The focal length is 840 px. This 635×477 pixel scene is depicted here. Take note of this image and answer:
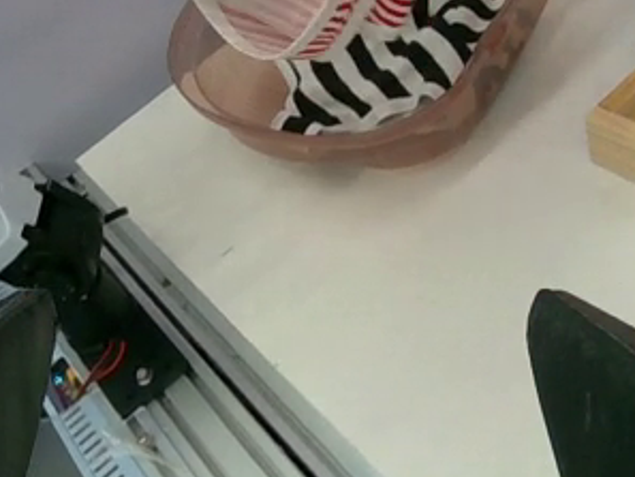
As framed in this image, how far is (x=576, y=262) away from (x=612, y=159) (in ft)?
0.303

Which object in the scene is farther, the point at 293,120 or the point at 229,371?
the point at 293,120

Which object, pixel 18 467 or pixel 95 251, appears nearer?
pixel 18 467

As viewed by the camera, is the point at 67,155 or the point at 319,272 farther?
the point at 67,155

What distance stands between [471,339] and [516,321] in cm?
3.5

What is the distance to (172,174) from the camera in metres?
0.868

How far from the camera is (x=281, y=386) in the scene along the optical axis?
652mm

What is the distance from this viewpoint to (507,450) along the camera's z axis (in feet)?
1.826

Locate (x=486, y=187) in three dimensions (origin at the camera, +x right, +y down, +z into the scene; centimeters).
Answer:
(14.2, -4.4, 70.8)

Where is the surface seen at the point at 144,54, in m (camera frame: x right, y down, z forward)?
(-0.209, -0.221, 0.993)

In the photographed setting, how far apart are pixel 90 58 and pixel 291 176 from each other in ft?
1.046

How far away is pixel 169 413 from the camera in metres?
0.671

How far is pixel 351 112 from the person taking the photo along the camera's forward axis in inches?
29.86

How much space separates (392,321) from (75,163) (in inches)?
19.97

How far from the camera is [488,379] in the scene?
59.4 centimetres

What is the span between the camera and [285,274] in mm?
724

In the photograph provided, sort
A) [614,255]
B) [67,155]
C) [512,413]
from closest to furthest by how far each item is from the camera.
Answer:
[512,413] < [614,255] < [67,155]

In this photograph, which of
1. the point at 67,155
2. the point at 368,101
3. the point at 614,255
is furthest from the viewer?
the point at 67,155

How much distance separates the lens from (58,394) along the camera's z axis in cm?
72.6

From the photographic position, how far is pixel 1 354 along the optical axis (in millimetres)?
123

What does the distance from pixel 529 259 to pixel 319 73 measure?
0.284 m

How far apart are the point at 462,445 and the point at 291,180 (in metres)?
0.323

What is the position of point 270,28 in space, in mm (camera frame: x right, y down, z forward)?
(-31, -136, 539)
